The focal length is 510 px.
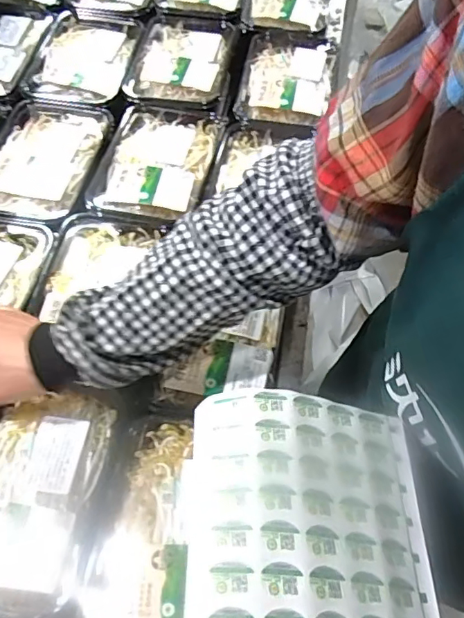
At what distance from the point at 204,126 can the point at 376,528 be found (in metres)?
0.492

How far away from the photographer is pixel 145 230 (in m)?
0.547

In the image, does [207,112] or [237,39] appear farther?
[237,39]

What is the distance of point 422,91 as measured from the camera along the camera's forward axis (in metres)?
0.232

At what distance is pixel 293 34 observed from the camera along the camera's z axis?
0.683 m

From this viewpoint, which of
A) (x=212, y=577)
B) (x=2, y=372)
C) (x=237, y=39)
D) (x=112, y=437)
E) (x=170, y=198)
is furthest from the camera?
(x=237, y=39)

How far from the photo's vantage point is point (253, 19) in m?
0.703

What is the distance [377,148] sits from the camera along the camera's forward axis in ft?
0.883

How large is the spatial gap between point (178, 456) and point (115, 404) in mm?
74

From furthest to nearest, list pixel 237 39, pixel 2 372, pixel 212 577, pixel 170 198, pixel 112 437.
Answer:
pixel 237 39, pixel 170 198, pixel 112 437, pixel 2 372, pixel 212 577

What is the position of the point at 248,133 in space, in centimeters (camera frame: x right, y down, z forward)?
(2.4, -21.8, 61.7)

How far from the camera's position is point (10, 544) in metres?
0.408

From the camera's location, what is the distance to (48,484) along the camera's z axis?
424 millimetres

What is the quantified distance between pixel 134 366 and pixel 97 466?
0.336ft

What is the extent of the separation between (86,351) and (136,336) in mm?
37

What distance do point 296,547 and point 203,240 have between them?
0.200 m

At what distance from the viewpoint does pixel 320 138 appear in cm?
30.1

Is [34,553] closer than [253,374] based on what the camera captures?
Yes

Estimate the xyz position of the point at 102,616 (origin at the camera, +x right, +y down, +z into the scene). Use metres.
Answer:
(-0.092, 0.224, 0.386)

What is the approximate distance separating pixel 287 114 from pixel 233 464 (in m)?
0.466

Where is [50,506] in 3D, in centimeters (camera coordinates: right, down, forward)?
(-14.0, 15.6, 41.7)

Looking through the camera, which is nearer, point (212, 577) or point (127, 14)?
point (212, 577)

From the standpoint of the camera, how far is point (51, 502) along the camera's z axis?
0.419 m
